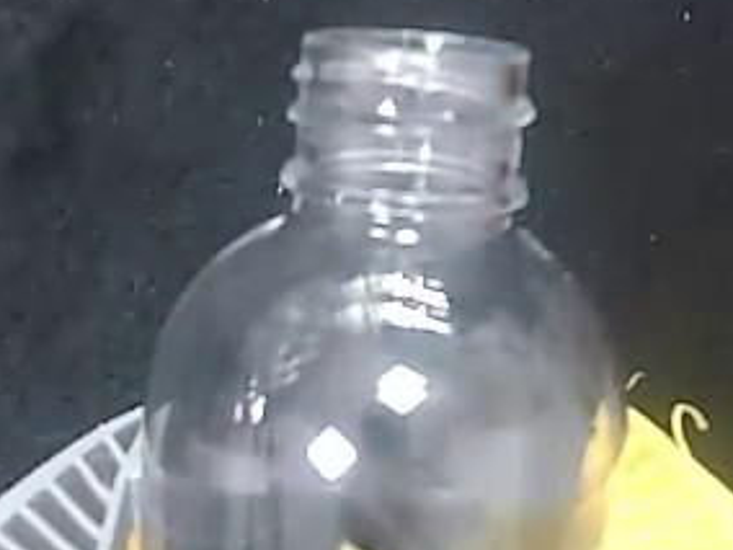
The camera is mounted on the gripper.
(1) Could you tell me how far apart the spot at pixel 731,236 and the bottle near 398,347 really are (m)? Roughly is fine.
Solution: about 0.07 metres
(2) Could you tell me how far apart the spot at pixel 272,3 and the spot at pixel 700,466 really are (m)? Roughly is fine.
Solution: about 0.08 metres
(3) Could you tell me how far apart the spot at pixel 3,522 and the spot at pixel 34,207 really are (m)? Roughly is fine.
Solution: about 0.05 metres
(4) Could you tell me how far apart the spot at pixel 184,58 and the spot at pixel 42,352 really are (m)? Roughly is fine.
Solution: about 0.04 metres
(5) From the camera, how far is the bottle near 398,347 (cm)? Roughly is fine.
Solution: about 10 centimetres
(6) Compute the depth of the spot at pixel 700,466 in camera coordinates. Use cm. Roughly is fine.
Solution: about 16 centimetres
